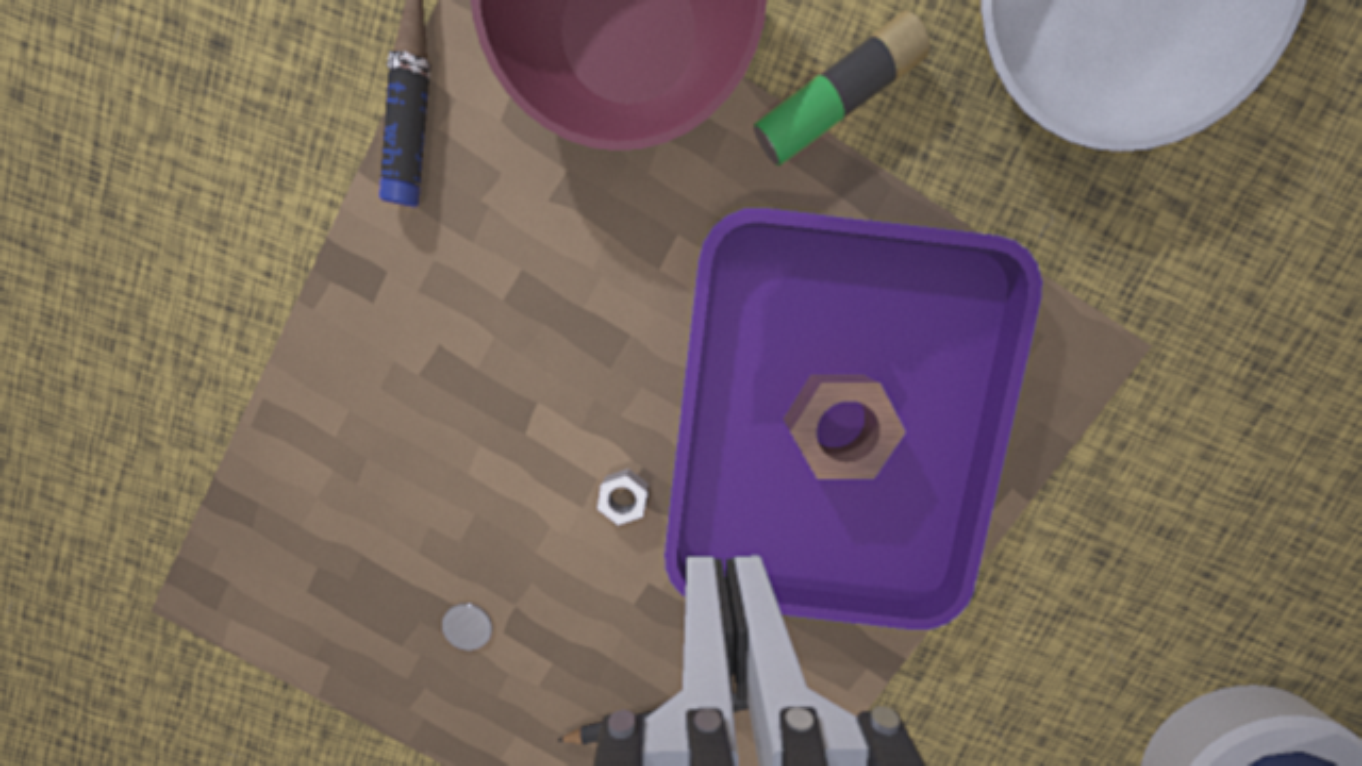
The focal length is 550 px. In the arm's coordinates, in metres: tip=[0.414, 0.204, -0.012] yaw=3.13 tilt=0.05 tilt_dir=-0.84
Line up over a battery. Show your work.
Battery: pixel (843, 88)
Spot straight below the gripper: (713, 481)
Gap right in the picture ≈ 0.044 m
Gap up in the picture ≈ 0.154 m
Picture right, in the arm's axes = (cos(yaw), sin(yaw)) = (cos(3.13), sin(3.13)) = (-1.000, 0.012)
Picture up, in the arm's axes = (-sin(yaw), cos(yaw)) = (-0.012, -1.000)
Move = gap right * picture right + gap up * picture up = 0.044 * (-1.000, 0.012) + 0.154 * (-0.012, -1.000) = (-0.046, -0.153) m
Target = tip + move = (0.414, 0.204) + (-0.046, -0.153) = (0.368, 0.051) m
Length of the move = sqrt((-0.046)^2 + (-0.153)^2) = 0.160 m
Lined up before the move (within 0.02 m)? 0.160 >= 0.02, so no
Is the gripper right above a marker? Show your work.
Marker: pixel (405, 111)
Spot straight below the gripper: (713, 481)
Gap right in the picture ≈ -0.118 m
Gap up in the picture ≈ 0.150 m
Picture right, in the arm's axes = (cos(yaw), sin(yaw)) = (cos(3.13), sin(3.13)) = (-1.000, 0.012)
Picture up, in the arm's axes = (-sin(yaw), cos(yaw)) = (-0.012, -1.000)
Move = gap right * picture right + gap up * picture up = -0.118 * (-1.000, 0.012) + 0.150 * (-0.012, -1.000) = (0.116, -0.151) m
Target = tip + move = (0.414, 0.204) + (0.116, -0.151) = (0.530, 0.053) m
Length of the move = sqrt(0.116^2 + (-0.151)^2) = 0.190 m
Lined up (within 0.02 m)? 0.190 >= 0.02, so no
